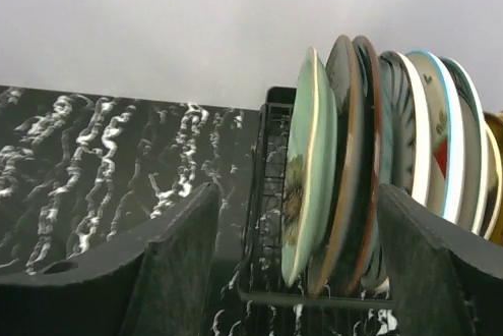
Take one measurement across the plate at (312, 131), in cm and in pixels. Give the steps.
True size ≈ 15.9 cm
Edge pixels: (301, 272), (319, 59)
Size in the image = sqrt((319 - 301)^2 + (272 - 59)^2) = 214 px
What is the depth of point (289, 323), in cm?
54.1
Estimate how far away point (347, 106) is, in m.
0.26
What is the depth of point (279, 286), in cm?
56.2
